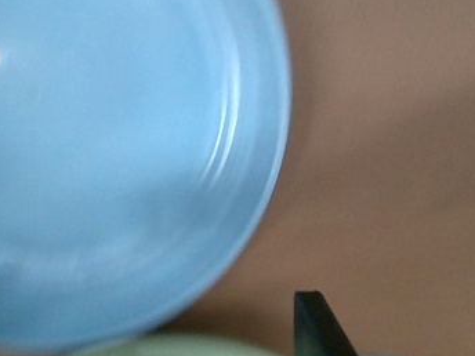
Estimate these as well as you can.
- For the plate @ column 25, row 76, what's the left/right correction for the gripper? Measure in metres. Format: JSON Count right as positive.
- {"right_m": -0.048}
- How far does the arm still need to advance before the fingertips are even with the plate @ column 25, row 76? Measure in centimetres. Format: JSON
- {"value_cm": 5.8}
